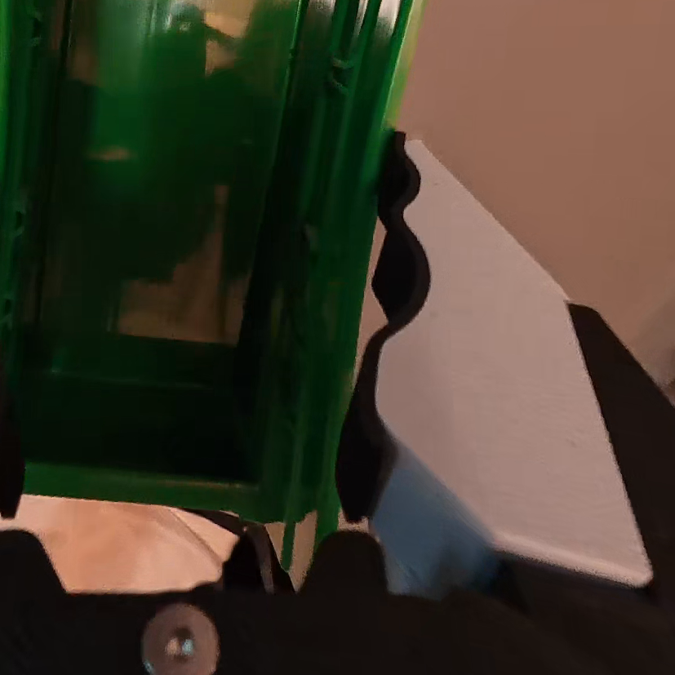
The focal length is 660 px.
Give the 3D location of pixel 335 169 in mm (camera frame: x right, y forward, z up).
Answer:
(-1, 163, 43)

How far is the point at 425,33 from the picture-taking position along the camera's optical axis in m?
0.295

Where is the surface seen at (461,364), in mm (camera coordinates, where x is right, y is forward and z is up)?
(13, 86, -2)

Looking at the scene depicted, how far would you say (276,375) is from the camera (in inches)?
8.01

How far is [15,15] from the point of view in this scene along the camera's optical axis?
11.8 centimetres

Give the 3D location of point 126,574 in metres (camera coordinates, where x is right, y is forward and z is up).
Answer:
(-0.165, 0.527, -0.174)

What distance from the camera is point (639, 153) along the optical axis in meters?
0.355

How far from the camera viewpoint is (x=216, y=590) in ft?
0.191

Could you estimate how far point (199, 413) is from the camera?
0.731 feet

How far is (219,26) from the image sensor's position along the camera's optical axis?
7.52 inches

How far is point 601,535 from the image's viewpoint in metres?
0.074

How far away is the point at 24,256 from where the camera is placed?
16.5 cm
